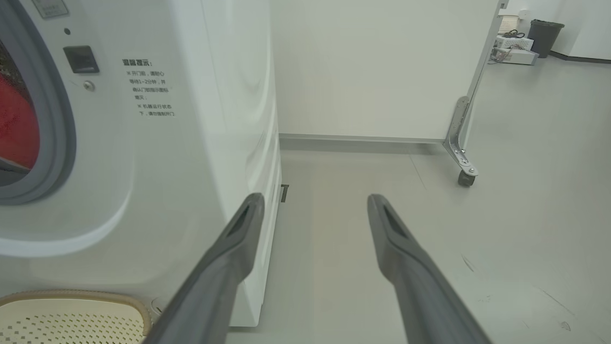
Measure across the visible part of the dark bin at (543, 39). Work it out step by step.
Physical size ≈ 21.1 cm
Edge pixels: (528, 36), (554, 41)
Size in the image = √((554 - 528)² + (41 - 36)²) = 26 px
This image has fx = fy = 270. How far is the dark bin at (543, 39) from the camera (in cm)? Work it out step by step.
Depth = focal length × physical size / size in the image = 270 × 21.1 / 26 = 219.1 cm
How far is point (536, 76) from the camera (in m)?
1.717
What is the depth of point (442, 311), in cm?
6.0
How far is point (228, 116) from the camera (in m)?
0.273
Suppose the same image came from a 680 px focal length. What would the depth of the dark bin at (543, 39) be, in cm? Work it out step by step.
Depth = focal length × physical size / size in the image = 680 × 21.1 / 26 = 551.8 cm
